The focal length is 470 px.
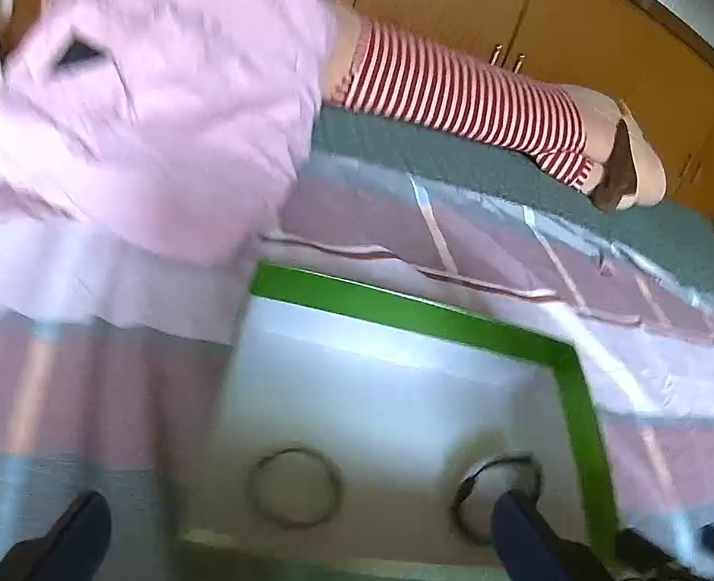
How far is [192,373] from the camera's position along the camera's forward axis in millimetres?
330

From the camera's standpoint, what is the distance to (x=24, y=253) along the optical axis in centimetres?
36.8

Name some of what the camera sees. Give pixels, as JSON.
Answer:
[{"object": "dark bracelet", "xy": [496, 485]}, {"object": "thin metal bangle", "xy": [295, 485]}]

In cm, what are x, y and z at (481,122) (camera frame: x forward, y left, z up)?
(86.1, -25.0, 33.5)

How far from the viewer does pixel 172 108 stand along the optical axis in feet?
1.376

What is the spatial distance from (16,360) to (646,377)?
67.3cm

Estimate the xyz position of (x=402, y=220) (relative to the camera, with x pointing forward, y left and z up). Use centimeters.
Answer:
(57.8, -5.7, 8.8)

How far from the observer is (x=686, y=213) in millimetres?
1224

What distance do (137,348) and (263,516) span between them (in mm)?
163

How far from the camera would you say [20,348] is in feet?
0.971

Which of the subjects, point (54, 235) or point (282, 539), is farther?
point (54, 235)

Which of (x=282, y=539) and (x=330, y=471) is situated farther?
(x=330, y=471)

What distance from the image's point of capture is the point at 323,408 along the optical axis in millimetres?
342

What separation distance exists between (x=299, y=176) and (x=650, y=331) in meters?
0.542

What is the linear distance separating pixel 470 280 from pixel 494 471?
0.796ft

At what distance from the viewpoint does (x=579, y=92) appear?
3.054 feet

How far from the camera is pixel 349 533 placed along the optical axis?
10.81 inches
